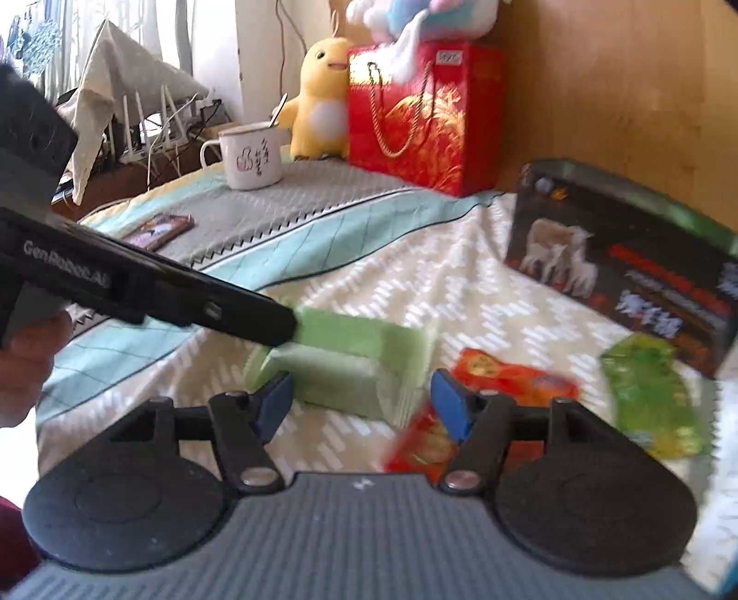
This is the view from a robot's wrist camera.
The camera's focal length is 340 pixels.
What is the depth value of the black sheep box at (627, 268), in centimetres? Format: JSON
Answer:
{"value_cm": 17.7}
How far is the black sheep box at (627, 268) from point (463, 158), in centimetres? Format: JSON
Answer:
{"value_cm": 25.0}
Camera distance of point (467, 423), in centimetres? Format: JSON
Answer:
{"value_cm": 8.7}
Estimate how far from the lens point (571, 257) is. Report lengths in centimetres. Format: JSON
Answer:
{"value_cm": 21.0}
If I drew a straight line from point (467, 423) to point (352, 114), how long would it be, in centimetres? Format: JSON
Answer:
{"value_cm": 49.1}
